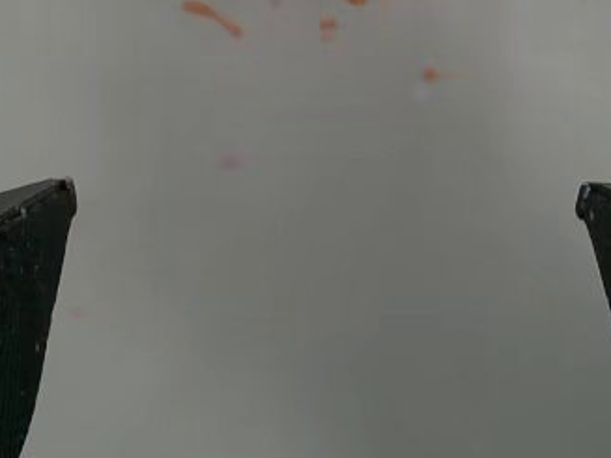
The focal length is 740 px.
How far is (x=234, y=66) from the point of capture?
0.17 meters

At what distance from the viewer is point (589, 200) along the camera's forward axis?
10.1cm

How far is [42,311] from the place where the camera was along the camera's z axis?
0.290ft

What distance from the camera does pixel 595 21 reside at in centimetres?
20.4

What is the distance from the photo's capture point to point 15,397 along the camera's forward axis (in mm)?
79

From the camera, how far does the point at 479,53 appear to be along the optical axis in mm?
192

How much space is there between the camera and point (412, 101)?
18.2 cm

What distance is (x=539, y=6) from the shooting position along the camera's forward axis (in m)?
0.20
